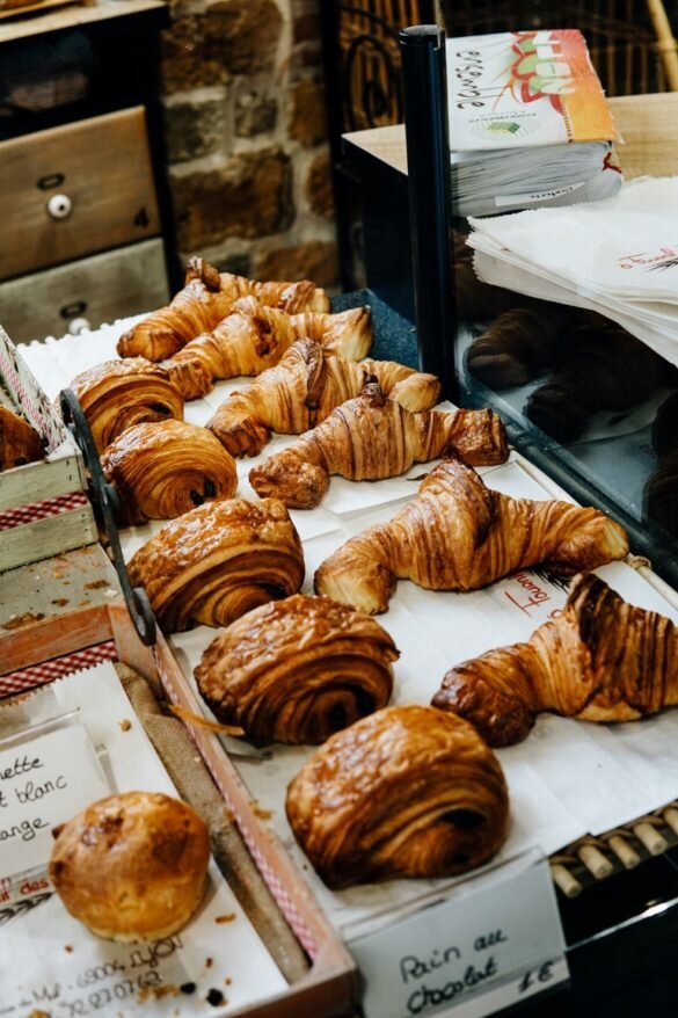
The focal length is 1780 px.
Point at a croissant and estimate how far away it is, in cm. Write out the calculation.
Location: (466, 540)
Edges: (320, 566), (617, 524)
Size in the image = sqrt((617 - 320)^2 + (566 - 524)^2) = 300 px
True size ≈ 17.7 cm
Distance = focal length * true size / size in the image = 1780 * 17.7 / 300 = 105.0 cm
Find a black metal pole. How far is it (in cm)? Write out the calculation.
Location: (431, 198)
Edges: (421, 24), (449, 397)
Size in the image = sqrt((449 - 421)^2 + (397 - 24)^2) = 374 px
True size ≈ 24.1 cm
Distance = focal length * true size / size in the image = 1780 * 24.1 / 374 = 114.7 cm
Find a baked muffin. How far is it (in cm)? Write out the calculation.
Location: (131, 865)
Edges: (53, 884), (209, 846)
Size in the image = sqrt((209 - 53)^2 + (884 - 846)^2) = 161 px
True size ≈ 7.8 cm
Distance = focal length * true size / size in the image = 1780 * 7.8 / 161 = 86.2 cm
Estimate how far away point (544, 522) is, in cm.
106.3
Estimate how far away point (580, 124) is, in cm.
109.7
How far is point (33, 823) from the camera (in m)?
0.93
